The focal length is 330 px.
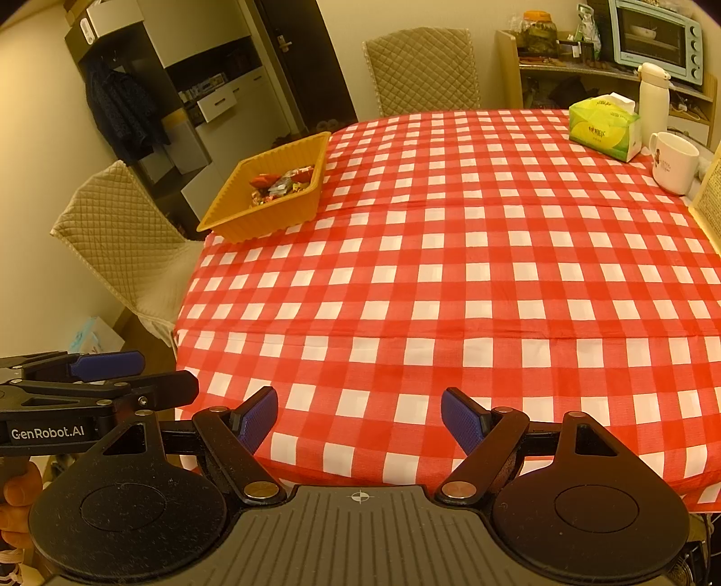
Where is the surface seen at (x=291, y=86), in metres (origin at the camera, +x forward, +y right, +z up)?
(2.836, -0.694, 2.299)

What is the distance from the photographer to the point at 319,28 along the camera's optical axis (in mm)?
2296

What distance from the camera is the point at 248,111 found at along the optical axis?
2.456 m

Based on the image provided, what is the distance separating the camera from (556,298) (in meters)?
0.313

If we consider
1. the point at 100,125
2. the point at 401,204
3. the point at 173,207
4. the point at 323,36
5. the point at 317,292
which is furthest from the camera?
the point at 323,36

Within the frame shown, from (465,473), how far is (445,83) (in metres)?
1.449

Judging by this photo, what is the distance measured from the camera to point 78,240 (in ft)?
3.138

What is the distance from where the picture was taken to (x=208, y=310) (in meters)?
0.464

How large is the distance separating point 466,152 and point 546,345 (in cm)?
42.9

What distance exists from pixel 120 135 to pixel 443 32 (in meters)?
1.971

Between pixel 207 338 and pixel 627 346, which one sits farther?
pixel 207 338

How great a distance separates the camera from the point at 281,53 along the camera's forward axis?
255.4 centimetres

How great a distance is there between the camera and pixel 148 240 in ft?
4.076

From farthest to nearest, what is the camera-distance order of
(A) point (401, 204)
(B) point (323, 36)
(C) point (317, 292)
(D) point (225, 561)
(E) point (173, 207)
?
1. (B) point (323, 36)
2. (E) point (173, 207)
3. (A) point (401, 204)
4. (C) point (317, 292)
5. (D) point (225, 561)

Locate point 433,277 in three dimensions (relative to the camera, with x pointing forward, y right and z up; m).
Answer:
(0.383, 0.085, 0.040)

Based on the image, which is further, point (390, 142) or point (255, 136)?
point (255, 136)

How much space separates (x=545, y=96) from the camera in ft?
3.652

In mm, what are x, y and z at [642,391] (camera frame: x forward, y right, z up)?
(222, 259, -73)

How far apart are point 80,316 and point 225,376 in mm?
2040

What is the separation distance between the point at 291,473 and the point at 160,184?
8.618 feet

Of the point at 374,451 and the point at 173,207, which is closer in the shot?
the point at 374,451

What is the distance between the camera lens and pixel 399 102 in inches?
47.49

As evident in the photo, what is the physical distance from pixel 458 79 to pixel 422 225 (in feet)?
3.514
